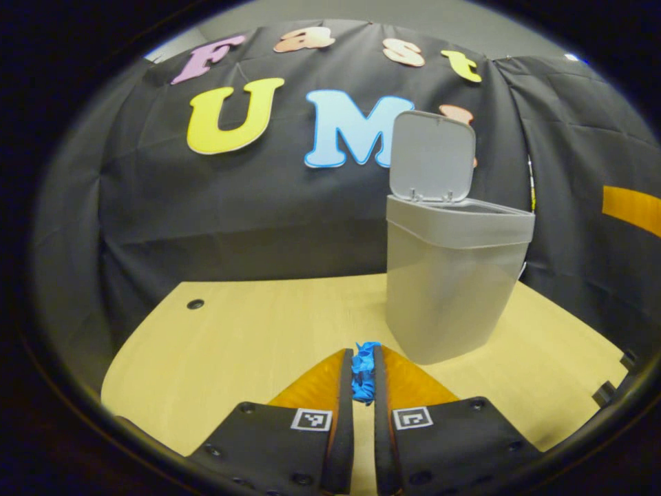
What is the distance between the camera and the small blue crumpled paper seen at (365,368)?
10.6 centimetres

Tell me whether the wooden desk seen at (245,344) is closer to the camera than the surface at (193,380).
no

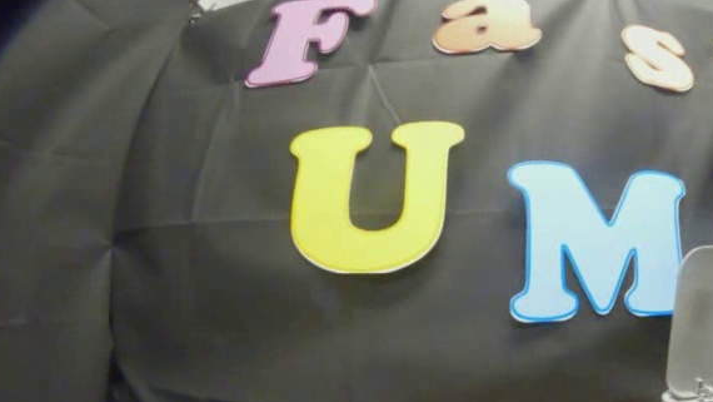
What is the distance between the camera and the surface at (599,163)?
64.4 centimetres

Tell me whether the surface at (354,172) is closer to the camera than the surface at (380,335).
no

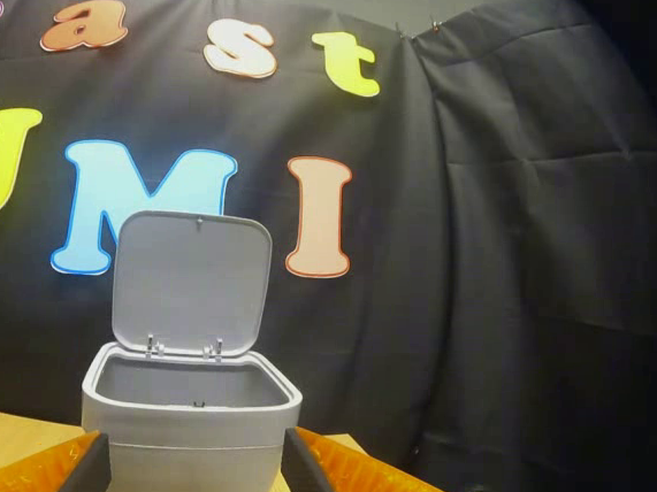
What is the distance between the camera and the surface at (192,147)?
69.5 centimetres

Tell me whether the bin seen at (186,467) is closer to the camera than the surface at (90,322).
yes

